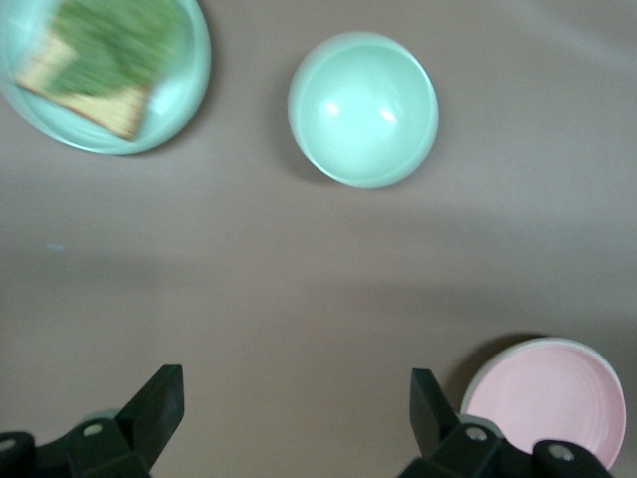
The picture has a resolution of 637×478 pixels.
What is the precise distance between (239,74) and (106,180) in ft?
0.596

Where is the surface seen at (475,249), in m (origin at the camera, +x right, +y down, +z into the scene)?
(0.176, 0.007, 0.440)

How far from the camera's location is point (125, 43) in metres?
0.362

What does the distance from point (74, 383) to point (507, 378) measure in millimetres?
503

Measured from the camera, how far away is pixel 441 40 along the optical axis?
404mm

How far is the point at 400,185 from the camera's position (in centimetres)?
42.5

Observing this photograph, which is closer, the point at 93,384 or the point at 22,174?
the point at 22,174

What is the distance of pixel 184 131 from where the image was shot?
40.6cm

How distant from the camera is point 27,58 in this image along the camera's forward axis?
1.228ft

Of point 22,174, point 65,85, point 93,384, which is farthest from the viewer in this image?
point 93,384

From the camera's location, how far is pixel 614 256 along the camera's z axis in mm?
450

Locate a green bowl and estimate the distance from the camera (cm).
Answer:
[363,110], 40.0 cm

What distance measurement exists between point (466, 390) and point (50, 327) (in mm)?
489

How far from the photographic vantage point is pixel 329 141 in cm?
39.8

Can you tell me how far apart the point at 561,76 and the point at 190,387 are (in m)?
0.544

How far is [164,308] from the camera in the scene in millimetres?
433

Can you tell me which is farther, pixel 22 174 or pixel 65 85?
pixel 22 174

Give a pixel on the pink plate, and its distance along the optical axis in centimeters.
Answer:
(547, 398), 45.8 centimeters

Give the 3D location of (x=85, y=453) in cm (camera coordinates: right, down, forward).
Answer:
(-6.0, 5.3, 9.7)
